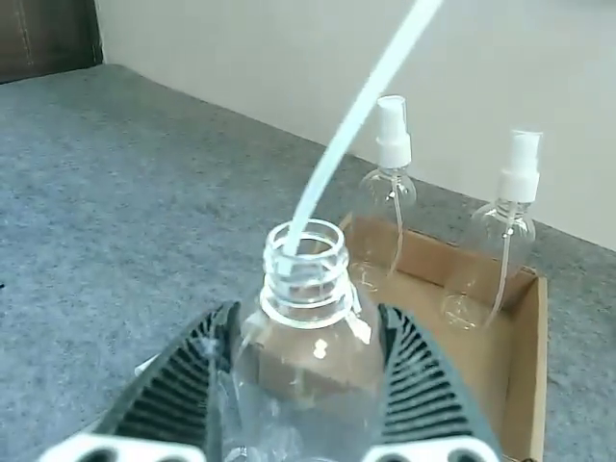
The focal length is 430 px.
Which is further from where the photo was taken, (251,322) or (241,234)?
(241,234)

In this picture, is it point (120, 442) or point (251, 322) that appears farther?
point (251, 322)

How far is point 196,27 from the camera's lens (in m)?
0.581

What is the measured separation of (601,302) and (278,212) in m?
0.290

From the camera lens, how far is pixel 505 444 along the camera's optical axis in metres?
0.238

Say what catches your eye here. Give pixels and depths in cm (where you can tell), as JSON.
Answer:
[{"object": "tube", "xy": [358, 120]}, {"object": "capped bottle", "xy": [388, 208], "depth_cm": 30.2}]

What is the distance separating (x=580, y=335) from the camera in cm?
32.8

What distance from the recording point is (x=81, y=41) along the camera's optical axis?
0.685 metres

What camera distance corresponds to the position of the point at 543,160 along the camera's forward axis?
42.6 cm

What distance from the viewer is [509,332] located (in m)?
0.320

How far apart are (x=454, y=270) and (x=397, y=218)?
0.237 feet

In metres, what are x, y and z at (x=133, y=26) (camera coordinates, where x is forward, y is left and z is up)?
(0.644, 0.275, 0.304)

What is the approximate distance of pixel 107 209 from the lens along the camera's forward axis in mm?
392

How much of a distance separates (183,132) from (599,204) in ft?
1.515

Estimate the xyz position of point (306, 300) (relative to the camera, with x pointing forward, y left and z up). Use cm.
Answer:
(10.2, 0.3, -1.6)

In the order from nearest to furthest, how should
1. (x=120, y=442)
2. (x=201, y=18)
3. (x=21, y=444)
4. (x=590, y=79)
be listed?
1. (x=120, y=442)
2. (x=21, y=444)
3. (x=590, y=79)
4. (x=201, y=18)

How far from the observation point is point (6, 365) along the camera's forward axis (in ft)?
0.841

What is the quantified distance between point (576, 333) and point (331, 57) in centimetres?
36.9
